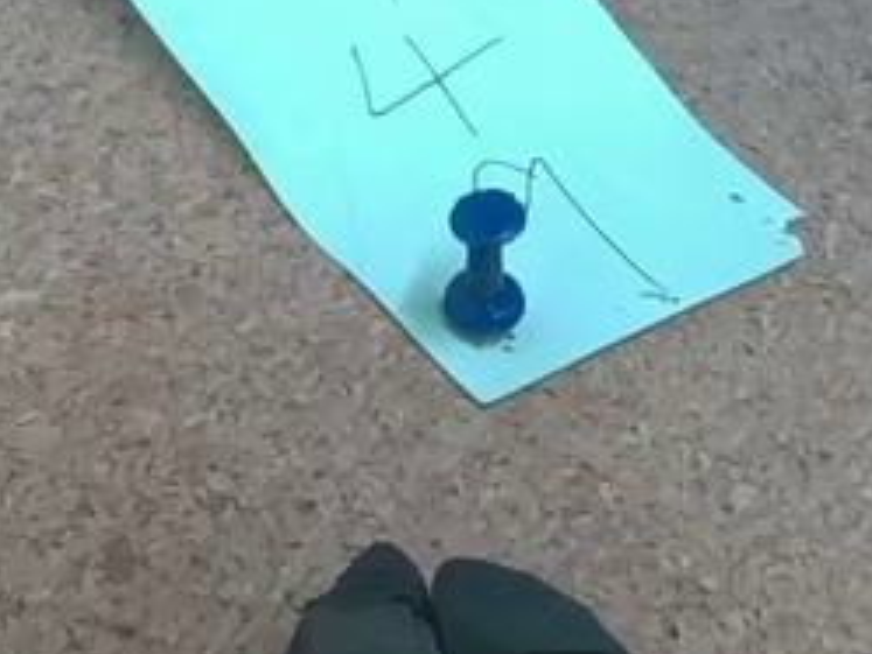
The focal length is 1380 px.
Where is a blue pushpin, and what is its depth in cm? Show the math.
Position in the image: (485, 306)
Edge pixels: (482, 341), (487, 190)
Span in the image = sqrt((487 - 482)^2 + (341 - 190)^2) = 151 px
Actual span: about 1.4 cm
Depth = focal length * actual span / span in the image = 1380 * 1.4 / 151 = 12.8 cm
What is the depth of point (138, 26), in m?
0.16
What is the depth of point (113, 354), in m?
0.12
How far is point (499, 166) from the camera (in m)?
0.15
